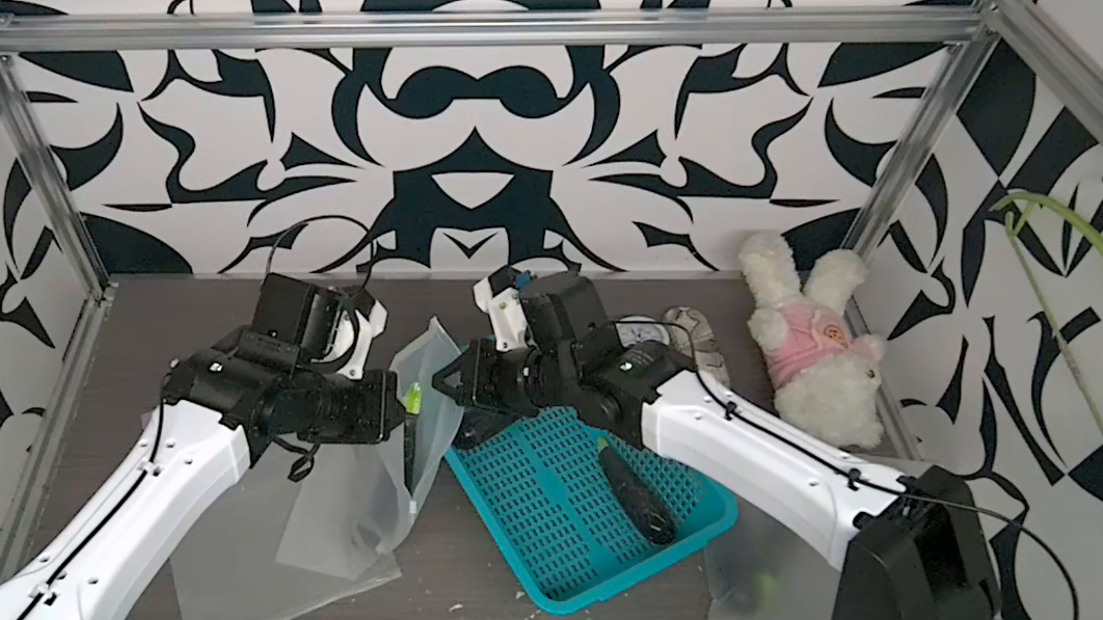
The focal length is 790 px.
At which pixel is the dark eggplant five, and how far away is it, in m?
(649, 511), 0.931 m
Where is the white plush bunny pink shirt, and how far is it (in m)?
(821, 365), 1.009 m
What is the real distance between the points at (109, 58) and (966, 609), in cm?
103.4
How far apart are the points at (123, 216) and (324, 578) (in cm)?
62.7
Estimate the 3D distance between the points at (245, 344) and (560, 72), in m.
0.608
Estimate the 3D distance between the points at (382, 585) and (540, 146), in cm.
62.2
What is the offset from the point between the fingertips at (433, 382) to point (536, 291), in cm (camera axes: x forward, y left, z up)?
-17.2, -8.8, 8.3
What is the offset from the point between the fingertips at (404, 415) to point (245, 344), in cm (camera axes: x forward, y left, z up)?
-18.3, 11.7, 7.0
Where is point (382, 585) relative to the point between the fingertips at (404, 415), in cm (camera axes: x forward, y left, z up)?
10.8, 3.0, -20.3
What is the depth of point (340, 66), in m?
0.993
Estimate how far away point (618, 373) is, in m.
0.634
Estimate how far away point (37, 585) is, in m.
0.438
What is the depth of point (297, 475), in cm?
67.6
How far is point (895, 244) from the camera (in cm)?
114.4
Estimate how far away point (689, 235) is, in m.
1.216
